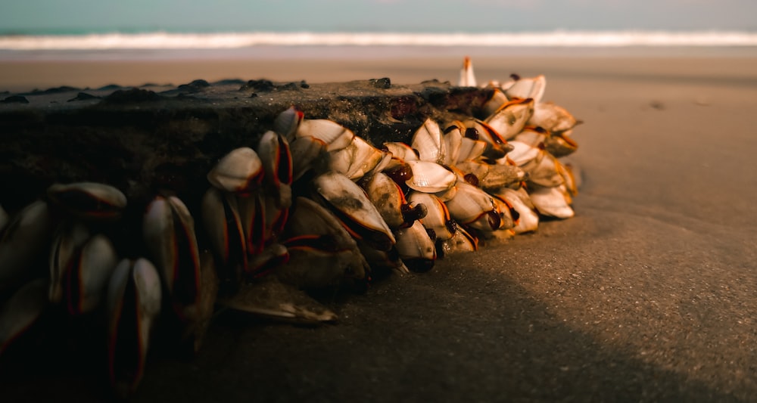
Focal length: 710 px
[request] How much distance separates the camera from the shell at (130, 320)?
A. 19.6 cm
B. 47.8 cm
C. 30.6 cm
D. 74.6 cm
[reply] A
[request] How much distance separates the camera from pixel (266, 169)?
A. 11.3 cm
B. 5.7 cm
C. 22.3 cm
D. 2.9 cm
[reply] C
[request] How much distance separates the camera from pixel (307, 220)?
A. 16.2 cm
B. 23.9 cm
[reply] B
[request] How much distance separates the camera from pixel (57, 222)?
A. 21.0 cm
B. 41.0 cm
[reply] A
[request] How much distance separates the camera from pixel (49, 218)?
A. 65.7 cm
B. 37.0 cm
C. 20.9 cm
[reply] C
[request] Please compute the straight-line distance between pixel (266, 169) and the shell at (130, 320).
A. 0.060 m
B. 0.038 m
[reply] A
